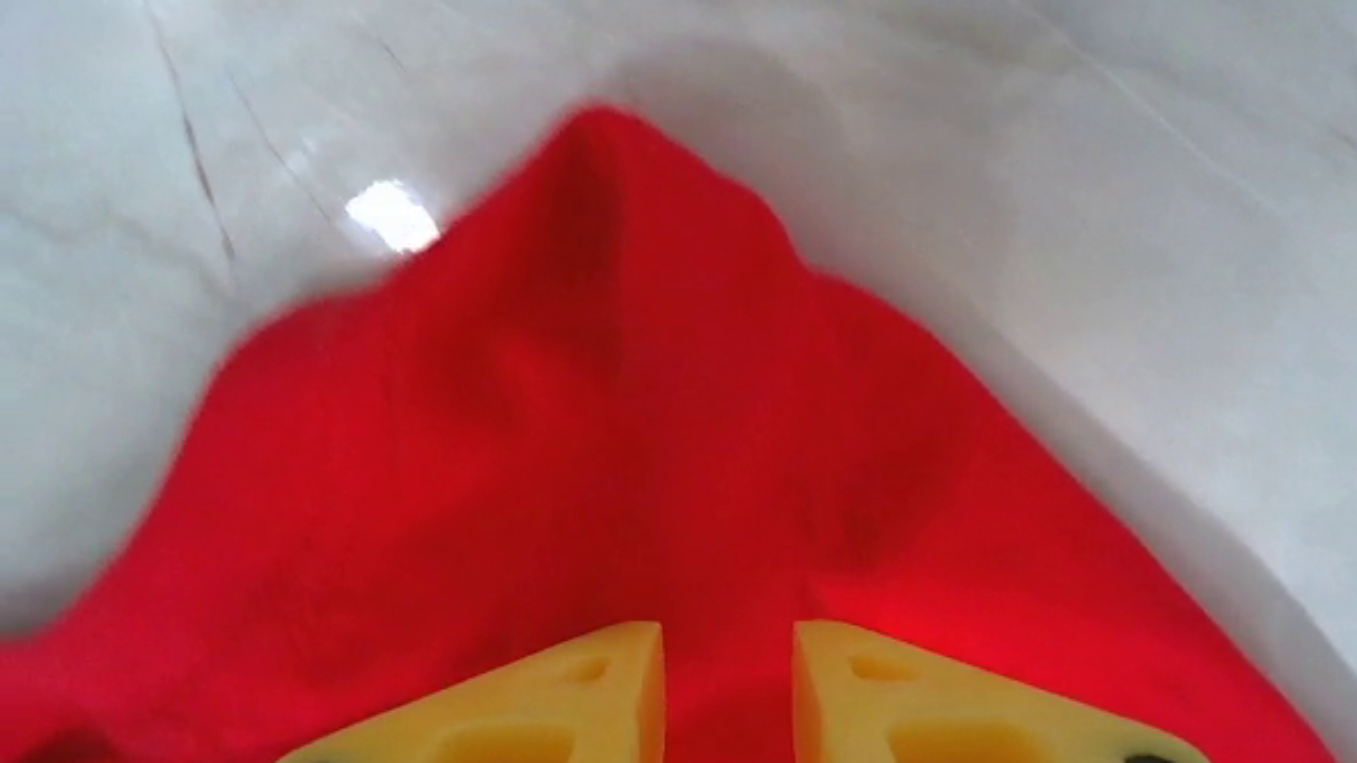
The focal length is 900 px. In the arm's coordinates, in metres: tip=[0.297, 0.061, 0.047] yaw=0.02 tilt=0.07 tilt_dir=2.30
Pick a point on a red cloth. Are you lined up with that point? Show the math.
Red cloth: at (604, 411)
Where the gripper would land: (733, 551)
Gap right in the image: about -0.016 m
Gap up in the image: about 0.017 m
Image right, in the arm's axes = (cos(yaw), sin(yaw)) = (cos(0.02), sin(0.02)) = (1.000, 0.020)
Image up, in the arm's axes = (-sin(yaw), cos(yaw)) = (-0.020, 1.000)
Move = gap right * image right + gap up * image up = -0.016 * (1.000, 0.020) + 0.017 * (-0.020, 1.000) = (-0.016, 0.017) m
New position = tip + move = (0.297, 0.061) + (-0.016, 0.017) = (0.281, 0.078) m
Length of the move = sqrt((-0.016)^2 + 0.017^2) = 0.023 m
Lined up (within 0.02 m)? 0.023 >= 0.02, so no
